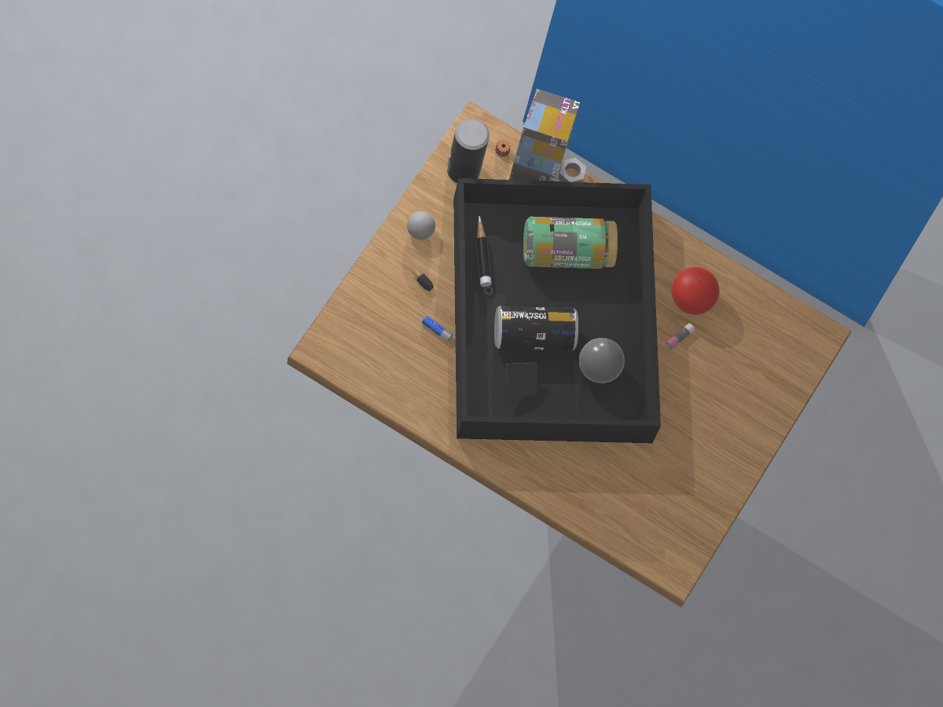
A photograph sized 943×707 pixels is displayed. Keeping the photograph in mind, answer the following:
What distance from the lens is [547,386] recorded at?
456.4cm

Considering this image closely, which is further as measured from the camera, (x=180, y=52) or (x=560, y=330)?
(x=180, y=52)

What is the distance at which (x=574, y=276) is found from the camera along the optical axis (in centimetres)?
463.8

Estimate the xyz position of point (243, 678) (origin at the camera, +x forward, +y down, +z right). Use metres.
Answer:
(5.013, 0.545, -0.383)

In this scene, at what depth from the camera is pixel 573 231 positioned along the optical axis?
15.030 feet

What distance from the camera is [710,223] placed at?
5384 millimetres

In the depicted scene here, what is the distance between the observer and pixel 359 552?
16.794ft

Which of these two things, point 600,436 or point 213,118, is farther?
point 213,118

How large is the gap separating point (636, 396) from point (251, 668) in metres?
0.90

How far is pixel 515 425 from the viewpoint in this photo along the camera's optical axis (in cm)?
447.0

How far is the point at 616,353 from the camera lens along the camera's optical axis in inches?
178.24

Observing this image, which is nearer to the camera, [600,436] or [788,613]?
[600,436]

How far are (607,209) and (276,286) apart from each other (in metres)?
0.83

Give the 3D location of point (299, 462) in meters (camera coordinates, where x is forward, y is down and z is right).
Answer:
(5.168, 0.188, -0.297)

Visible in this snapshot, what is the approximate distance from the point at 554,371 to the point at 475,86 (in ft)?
3.44

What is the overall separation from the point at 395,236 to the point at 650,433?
0.51m

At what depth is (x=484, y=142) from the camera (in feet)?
14.97
